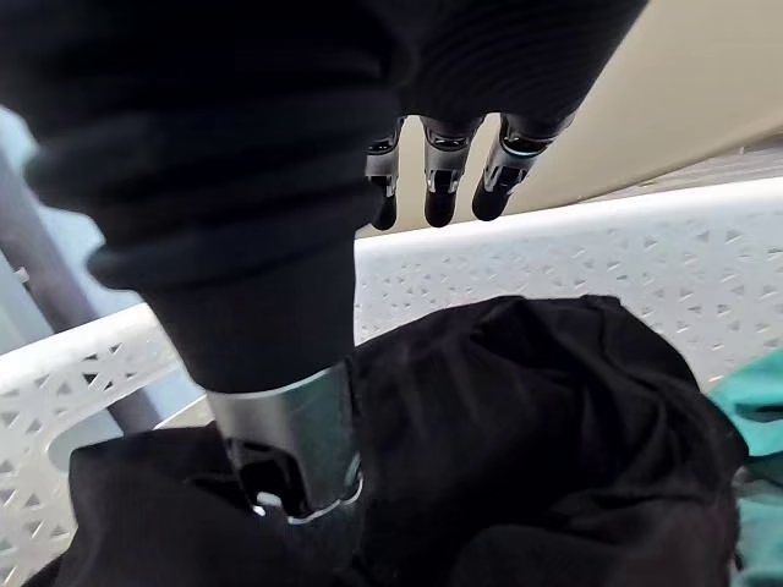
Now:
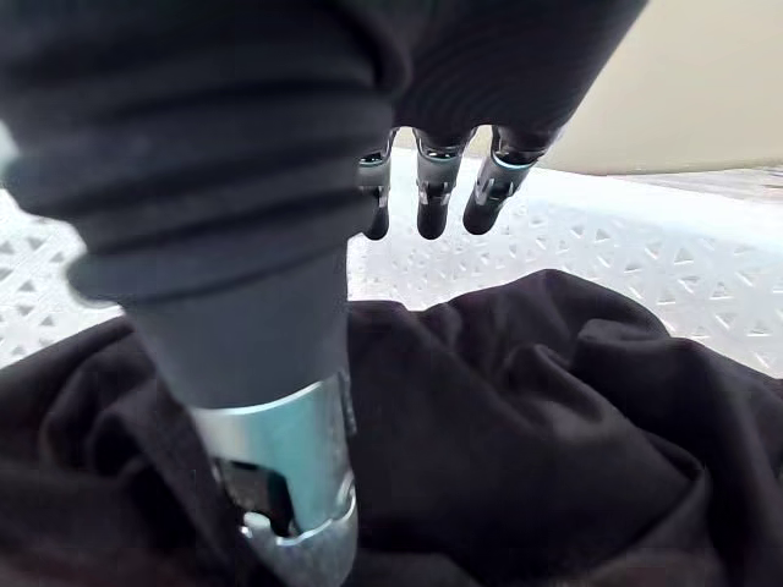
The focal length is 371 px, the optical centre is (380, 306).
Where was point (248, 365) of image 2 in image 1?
moved
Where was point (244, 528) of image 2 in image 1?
on the gripper
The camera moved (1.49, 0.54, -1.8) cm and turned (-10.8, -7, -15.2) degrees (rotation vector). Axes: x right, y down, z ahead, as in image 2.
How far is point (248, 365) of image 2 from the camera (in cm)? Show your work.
In image 1: it moved, so can't triangulate
Estimated depth ~ 6.0 cm
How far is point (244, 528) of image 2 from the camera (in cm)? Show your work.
In image 1: it moves with the camera, so can't triangulate
Estimated depth ~ 7.3 cm
